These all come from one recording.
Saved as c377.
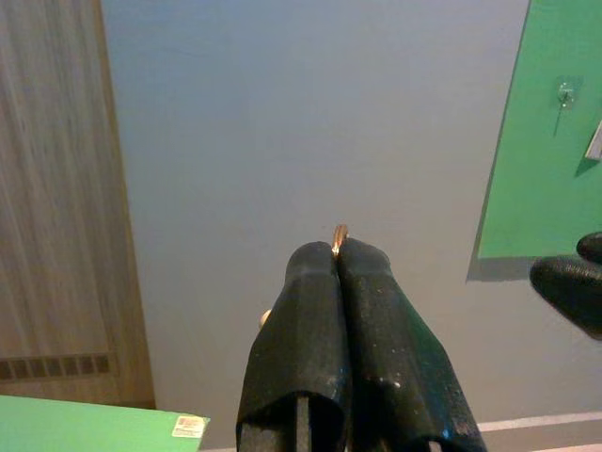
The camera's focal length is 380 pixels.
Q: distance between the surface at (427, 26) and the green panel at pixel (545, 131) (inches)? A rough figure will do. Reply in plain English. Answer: Close to 10 inches.
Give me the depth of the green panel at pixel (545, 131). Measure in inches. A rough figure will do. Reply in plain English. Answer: The depth is 23 inches.
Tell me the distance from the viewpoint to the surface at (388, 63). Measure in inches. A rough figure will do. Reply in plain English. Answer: The camera is 20 inches from the surface at (388, 63).
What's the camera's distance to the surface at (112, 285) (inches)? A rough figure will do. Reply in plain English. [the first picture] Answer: I'd estimate 29 inches.
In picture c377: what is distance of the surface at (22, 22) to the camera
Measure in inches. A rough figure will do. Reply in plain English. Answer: Roughly 21 inches from the viewpoint.
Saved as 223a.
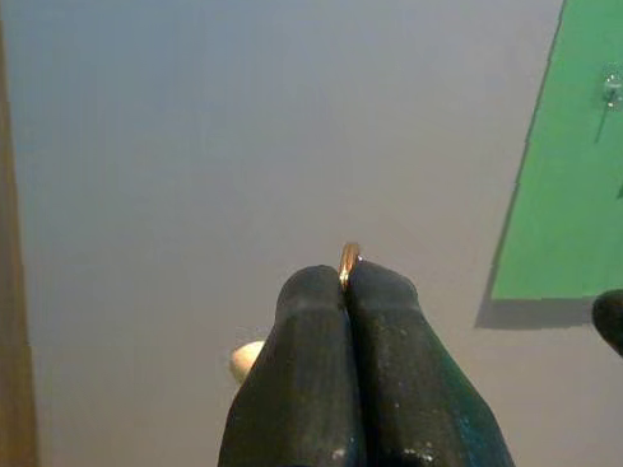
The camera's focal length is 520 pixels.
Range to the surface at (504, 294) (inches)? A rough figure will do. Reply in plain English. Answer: About 28 inches.
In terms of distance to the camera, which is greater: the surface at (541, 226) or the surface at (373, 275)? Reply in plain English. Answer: The surface at (541, 226), by depth.
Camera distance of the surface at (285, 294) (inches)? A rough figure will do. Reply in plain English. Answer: 4 inches from the camera.
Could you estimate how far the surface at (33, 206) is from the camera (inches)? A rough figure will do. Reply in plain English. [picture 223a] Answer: Its depth is about 21 inches.
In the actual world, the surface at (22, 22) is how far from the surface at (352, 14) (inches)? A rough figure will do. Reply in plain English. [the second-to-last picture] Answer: approx 18 inches
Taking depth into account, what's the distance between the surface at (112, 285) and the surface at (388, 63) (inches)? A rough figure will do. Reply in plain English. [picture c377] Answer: Approximately 25 inches.
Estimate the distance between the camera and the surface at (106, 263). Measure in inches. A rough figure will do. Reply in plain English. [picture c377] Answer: Estimated at 28 inches.
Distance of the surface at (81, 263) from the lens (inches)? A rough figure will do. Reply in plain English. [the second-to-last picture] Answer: 28 inches or so.
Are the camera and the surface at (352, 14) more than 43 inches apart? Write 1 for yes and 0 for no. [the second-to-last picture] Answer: 0
